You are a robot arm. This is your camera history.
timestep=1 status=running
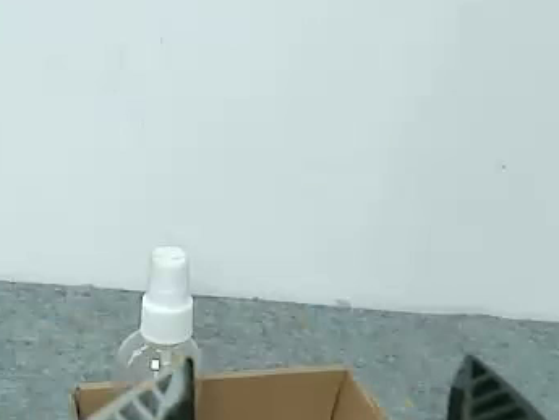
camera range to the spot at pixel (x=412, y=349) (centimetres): 58.8
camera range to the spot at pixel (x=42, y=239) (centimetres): 61.6
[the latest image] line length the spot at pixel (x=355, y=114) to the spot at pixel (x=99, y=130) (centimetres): 20.6
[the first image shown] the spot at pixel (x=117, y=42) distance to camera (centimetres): 55.1
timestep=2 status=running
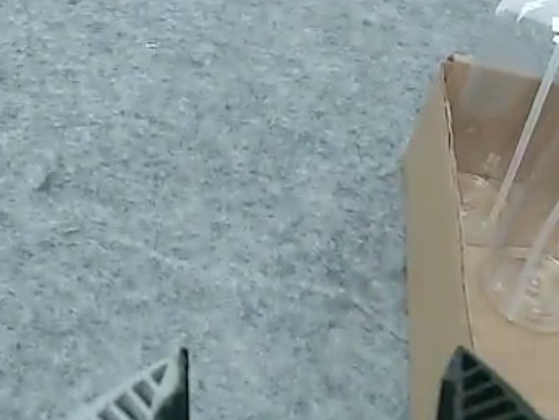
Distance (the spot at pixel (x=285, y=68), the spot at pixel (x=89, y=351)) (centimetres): 20.5
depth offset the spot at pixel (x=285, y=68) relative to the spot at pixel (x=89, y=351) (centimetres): 14.4
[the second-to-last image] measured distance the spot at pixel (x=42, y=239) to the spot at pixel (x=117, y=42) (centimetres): 18.0
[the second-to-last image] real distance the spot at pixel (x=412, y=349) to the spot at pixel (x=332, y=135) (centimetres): 18.7
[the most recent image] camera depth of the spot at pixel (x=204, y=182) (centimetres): 33.1
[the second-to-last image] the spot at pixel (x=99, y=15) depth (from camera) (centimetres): 53.9
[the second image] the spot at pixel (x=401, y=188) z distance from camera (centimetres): 35.3
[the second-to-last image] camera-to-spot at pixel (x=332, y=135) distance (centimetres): 61.0
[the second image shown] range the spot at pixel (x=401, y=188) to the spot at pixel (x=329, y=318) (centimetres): 8.9
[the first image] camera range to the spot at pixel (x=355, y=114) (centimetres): 60.3
